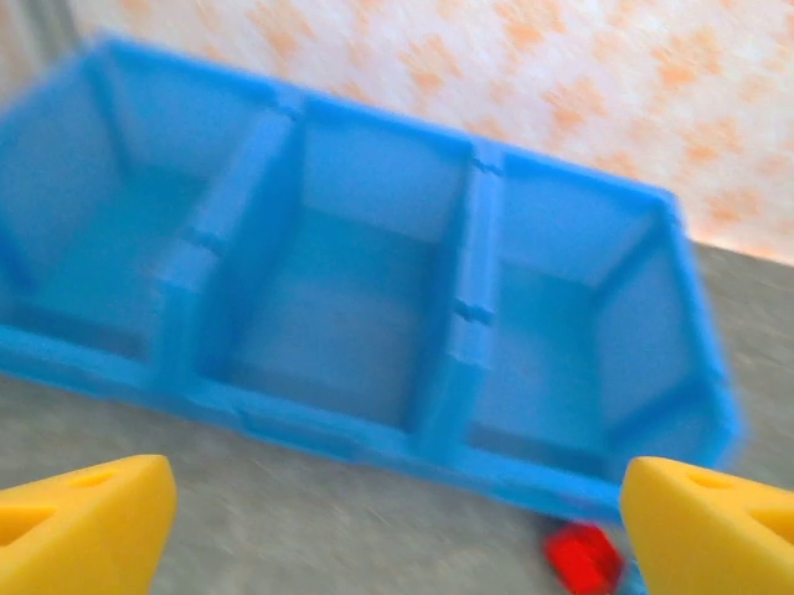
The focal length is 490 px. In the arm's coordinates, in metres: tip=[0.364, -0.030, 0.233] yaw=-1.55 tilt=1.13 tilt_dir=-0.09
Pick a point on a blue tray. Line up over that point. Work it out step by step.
Blue tray: pixel (268, 259)
Where the gripper would land: below the picture
Error right in the picture ~ -0.054 m
Error up in the picture ~ 0.219 m
Picture right, in the arm's axes = (cos(yaw), sin(yaw)) = (cos(-1.55), sin(-1.55)) = (0.021, -1.000)
Picture up, in the arm's axes = (-sin(yaw), cos(yaw)) = (1.000, 0.021)
Move = error right * picture right + error up * picture up = -0.054 * (0.021, -1.000) + 0.219 * (1.000, 0.021) = (0.218, 0.059) m
Target = tip + move = (0.364, -0.030) + (0.218, 0.059) = (0.582, 0.029) m
Distance to move = sqrt(0.218**2 + 0.059**2) = 0.226 m
Already lined up (within 0.02 m)? 0.226 >= 0.02, so no
